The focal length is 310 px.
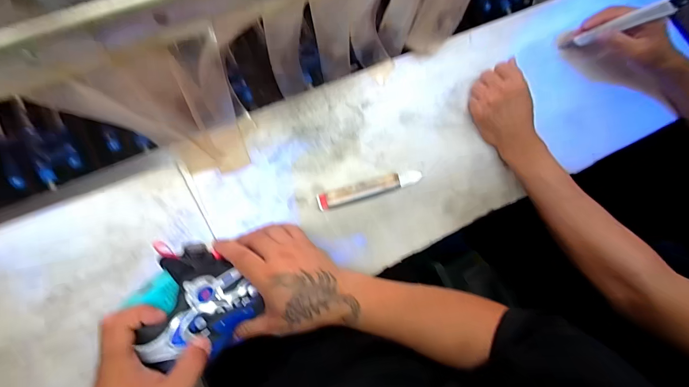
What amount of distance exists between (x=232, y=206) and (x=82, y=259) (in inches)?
8.01

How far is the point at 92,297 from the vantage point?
415mm

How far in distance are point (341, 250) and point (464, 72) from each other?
1.186 ft

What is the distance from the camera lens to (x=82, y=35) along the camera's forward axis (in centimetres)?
24.0

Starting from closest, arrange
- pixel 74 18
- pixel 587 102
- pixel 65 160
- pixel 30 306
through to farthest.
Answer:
pixel 74 18 → pixel 30 306 → pixel 65 160 → pixel 587 102

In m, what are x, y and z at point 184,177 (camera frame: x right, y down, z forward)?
(-0.230, -0.023, 0.450)

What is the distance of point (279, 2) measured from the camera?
29.8 cm

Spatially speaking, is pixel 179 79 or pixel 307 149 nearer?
pixel 179 79

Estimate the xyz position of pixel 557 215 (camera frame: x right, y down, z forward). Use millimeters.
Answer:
(292, 30, 430)

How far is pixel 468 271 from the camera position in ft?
3.426

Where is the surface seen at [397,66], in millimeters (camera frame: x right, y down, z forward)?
(86, -205, 509)

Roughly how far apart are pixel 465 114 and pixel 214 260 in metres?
0.432

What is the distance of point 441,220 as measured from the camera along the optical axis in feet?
1.628

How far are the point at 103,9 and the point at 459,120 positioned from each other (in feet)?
1.515

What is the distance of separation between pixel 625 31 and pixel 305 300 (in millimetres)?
612

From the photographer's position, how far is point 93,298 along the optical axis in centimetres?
41.5

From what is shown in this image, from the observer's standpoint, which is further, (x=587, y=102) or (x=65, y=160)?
(x=587, y=102)

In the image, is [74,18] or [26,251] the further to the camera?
[26,251]

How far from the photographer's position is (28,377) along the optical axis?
0.399 m

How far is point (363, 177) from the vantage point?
1.581ft

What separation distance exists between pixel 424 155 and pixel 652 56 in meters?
0.390

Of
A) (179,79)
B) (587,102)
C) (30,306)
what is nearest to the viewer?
(179,79)

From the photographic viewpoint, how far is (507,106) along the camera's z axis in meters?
0.460
